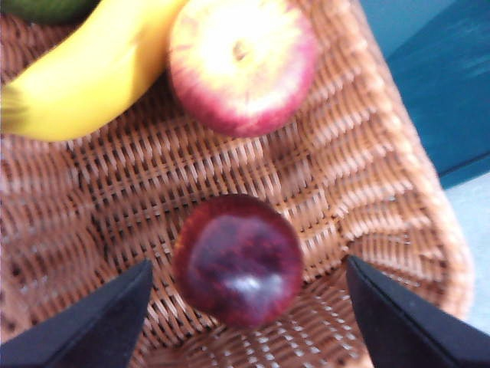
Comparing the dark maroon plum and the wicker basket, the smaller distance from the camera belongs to the dark maroon plum.
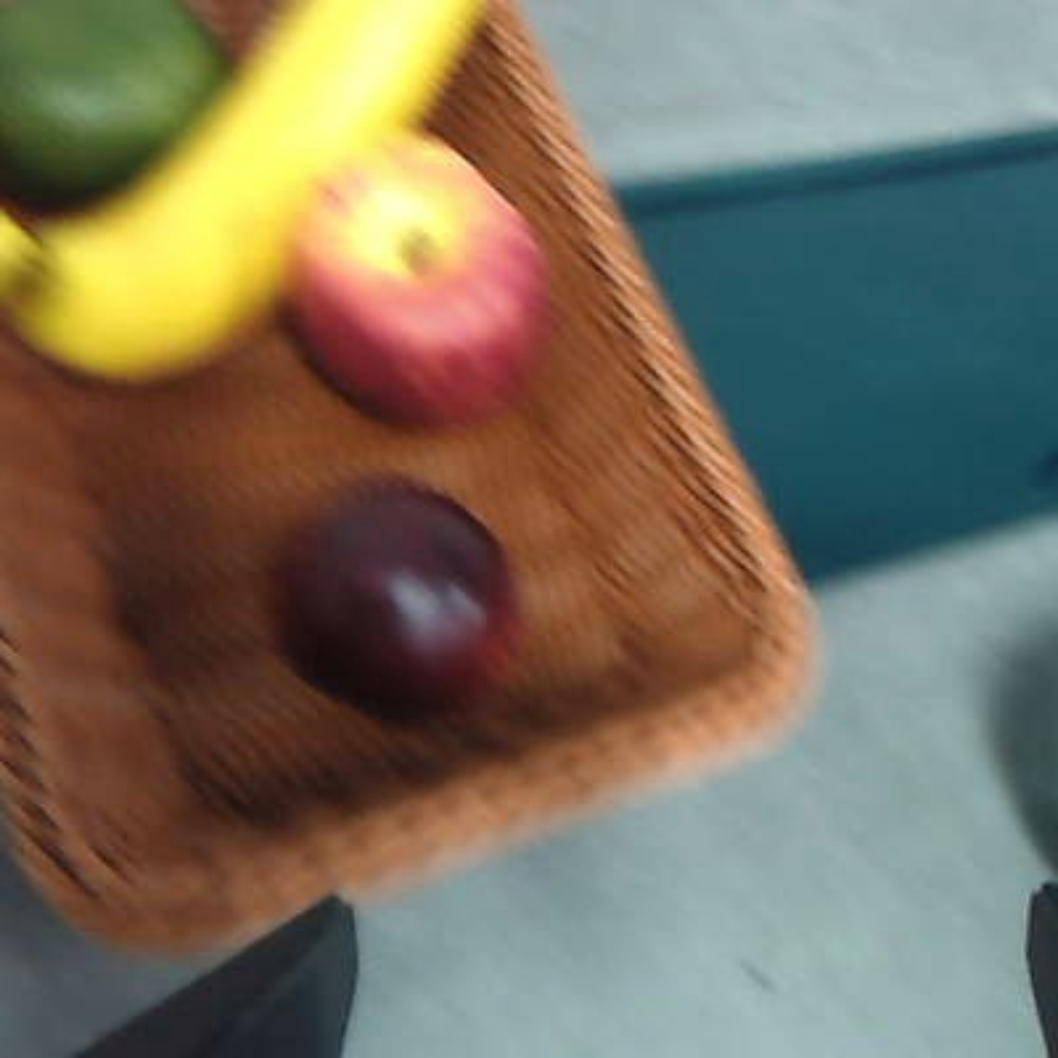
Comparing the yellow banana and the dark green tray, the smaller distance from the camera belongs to the yellow banana.
